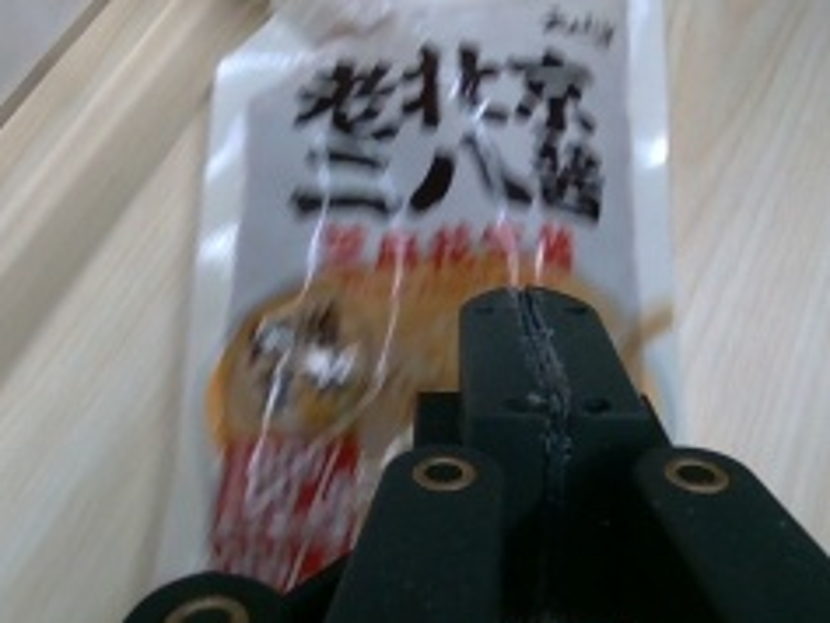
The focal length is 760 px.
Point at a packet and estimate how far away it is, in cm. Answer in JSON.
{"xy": [415, 166], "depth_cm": 14.9}
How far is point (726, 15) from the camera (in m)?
0.182
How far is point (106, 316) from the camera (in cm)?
14.0
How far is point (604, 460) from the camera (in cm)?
7.8
